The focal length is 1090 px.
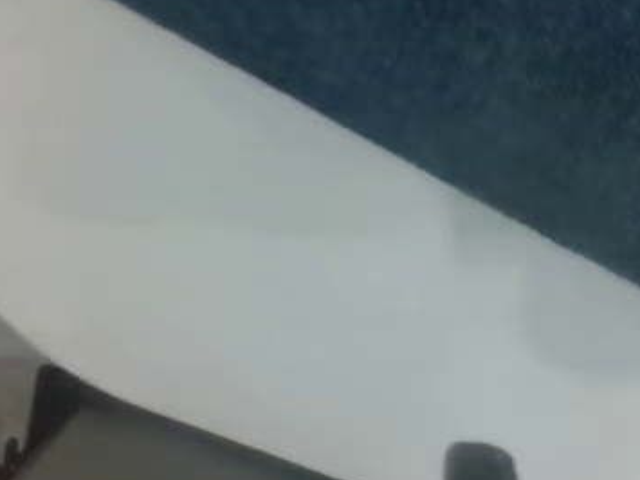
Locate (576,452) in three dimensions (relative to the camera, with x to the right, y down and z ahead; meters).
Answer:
(0.046, 0.038, 0.197)

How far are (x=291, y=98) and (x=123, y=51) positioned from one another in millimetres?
30

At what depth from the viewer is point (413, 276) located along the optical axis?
189 millimetres

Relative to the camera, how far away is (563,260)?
7.06 inches

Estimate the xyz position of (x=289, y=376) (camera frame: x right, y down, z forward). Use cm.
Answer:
(-0.6, 2.6, 20.7)

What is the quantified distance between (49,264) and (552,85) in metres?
0.102

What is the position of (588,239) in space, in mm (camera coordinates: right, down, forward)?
(42, 0, 171)

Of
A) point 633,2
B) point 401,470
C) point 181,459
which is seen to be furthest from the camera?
point 181,459

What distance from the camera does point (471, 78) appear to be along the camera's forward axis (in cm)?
16.3

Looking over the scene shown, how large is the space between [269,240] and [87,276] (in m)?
0.038

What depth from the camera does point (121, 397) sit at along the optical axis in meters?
0.220

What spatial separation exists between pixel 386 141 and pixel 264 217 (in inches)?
1.16

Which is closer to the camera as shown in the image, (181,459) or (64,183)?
(64,183)

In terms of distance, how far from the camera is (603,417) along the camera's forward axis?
7.56 inches

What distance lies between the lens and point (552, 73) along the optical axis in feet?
0.522

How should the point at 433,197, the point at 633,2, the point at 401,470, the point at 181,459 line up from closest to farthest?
1. the point at 401,470
2. the point at 633,2
3. the point at 433,197
4. the point at 181,459

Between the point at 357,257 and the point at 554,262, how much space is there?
34 millimetres

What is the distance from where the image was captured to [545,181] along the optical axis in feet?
0.553

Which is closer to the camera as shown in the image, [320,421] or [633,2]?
[633,2]

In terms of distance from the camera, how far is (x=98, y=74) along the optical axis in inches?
7.35

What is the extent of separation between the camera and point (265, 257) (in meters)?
0.195

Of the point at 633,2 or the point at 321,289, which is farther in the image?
the point at 321,289

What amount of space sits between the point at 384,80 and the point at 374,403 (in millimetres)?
66
